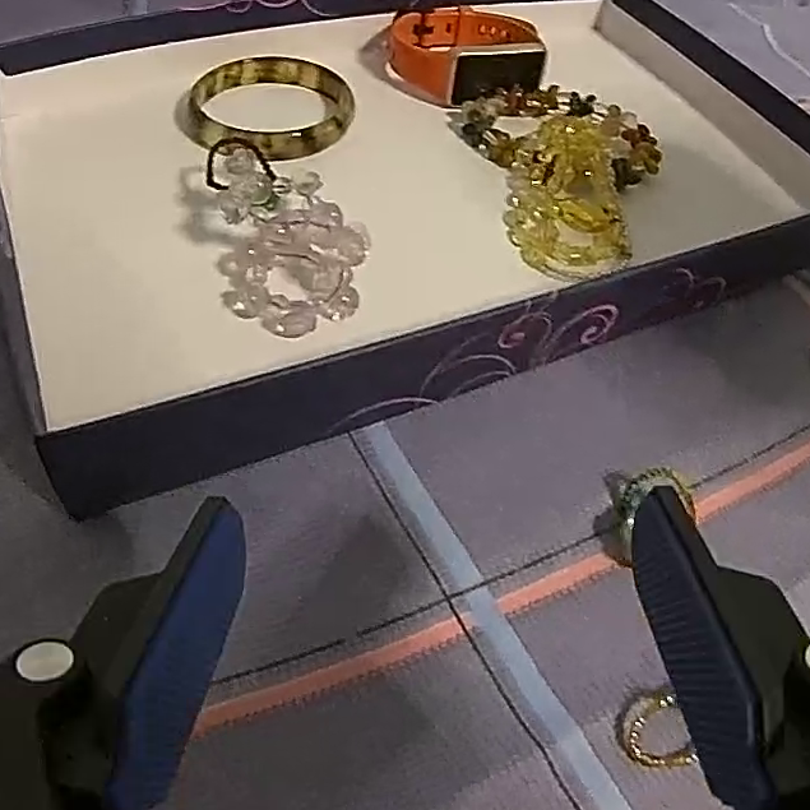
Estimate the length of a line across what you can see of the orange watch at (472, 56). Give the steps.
True size ≈ 6.6 cm
Endpoints: (383, 56), (546, 56)
Apparent size = 546 − 383 = 163 px
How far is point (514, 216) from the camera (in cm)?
25.5
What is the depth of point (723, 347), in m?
0.232
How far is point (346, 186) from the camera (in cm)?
25.7
